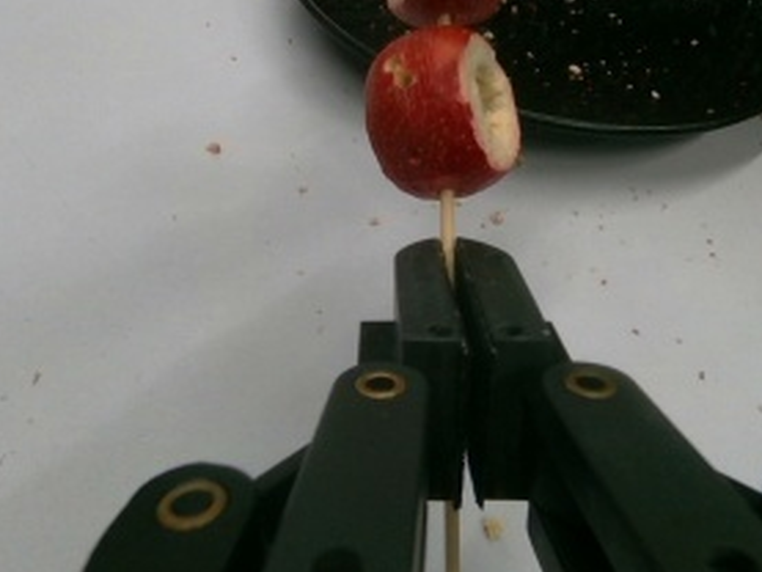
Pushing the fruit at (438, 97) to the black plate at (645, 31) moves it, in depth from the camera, farther
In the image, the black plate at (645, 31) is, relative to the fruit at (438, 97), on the right.
